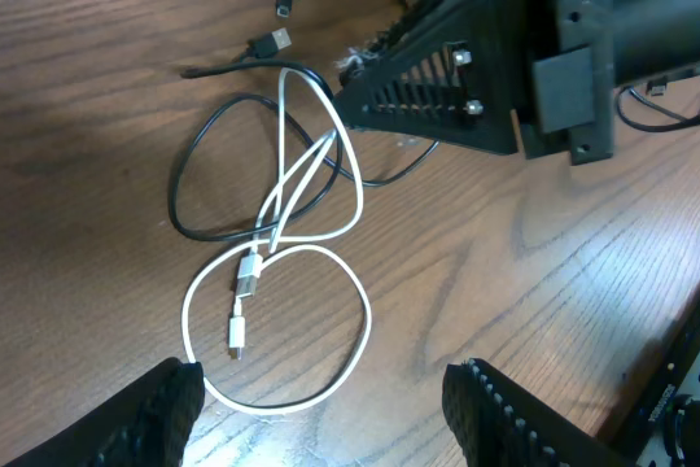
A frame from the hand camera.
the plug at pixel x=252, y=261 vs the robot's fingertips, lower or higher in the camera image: higher
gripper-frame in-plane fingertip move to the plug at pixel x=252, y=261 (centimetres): 4 to the left, 6 down
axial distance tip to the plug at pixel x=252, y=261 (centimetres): 15
